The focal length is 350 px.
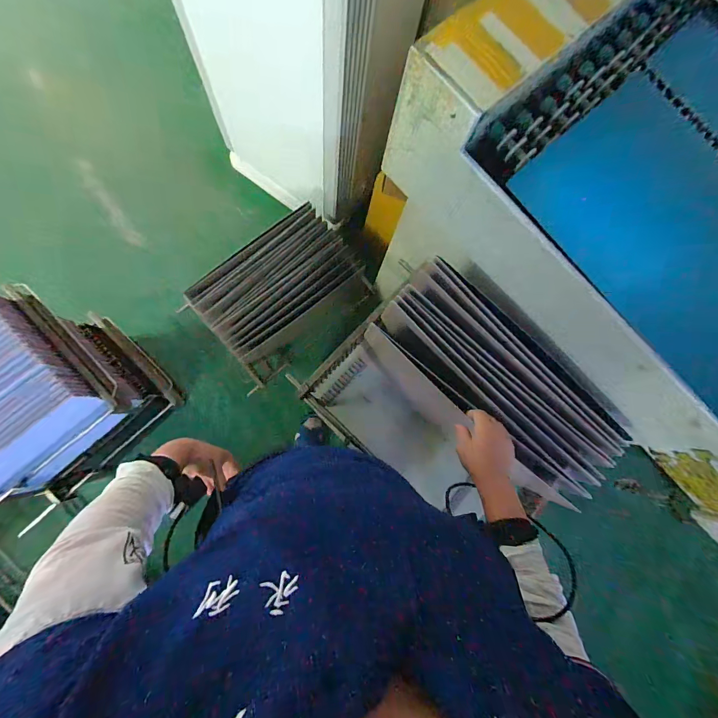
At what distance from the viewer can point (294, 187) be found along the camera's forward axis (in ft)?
4.983

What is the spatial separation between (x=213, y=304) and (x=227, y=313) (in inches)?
2.13

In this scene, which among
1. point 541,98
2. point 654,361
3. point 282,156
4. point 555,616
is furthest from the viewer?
point 282,156

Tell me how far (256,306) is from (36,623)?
1113 mm

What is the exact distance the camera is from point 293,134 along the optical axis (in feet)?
4.486

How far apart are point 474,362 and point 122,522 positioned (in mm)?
597

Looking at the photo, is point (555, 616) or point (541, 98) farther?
point (541, 98)

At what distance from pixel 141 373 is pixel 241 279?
464mm

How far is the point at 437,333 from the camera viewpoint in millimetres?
696

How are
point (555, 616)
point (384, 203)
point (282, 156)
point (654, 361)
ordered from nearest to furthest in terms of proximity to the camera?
point (555, 616) < point (654, 361) < point (384, 203) < point (282, 156)

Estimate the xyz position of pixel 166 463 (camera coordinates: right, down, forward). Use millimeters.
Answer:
(-290, 158, 535)

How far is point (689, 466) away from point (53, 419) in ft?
5.020

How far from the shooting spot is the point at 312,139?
1373 mm

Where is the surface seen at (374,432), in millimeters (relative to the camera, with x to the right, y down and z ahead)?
(44, 210, 1008)

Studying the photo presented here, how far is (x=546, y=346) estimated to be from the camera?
0.705 m

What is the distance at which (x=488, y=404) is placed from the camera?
67.6cm

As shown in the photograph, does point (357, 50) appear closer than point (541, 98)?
No

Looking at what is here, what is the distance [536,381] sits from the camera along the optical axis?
0.704 metres

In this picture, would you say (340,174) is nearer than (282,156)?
Yes

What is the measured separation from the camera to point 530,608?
42.8 centimetres

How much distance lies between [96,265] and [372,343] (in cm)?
133.8

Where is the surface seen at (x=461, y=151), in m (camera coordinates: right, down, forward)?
(0.170, -0.342, 0.586)

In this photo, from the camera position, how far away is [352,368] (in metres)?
1.010
